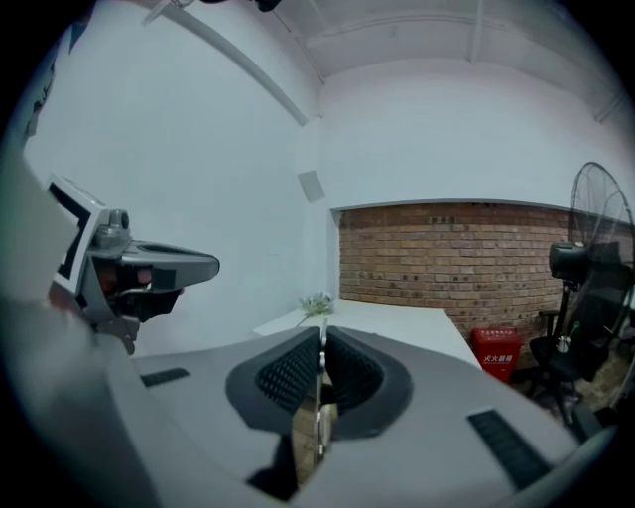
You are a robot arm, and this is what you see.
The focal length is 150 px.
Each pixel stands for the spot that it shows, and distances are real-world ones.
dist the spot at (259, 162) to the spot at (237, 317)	78.8 centimeters
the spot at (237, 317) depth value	58.6 centimeters
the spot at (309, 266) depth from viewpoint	110.3 centimeters
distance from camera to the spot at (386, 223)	107.8 centimeters
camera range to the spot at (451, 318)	82.5 centimeters
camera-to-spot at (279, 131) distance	81.7 centimeters
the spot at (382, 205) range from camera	100.6 centimeters
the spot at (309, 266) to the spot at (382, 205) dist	69.6 centimeters
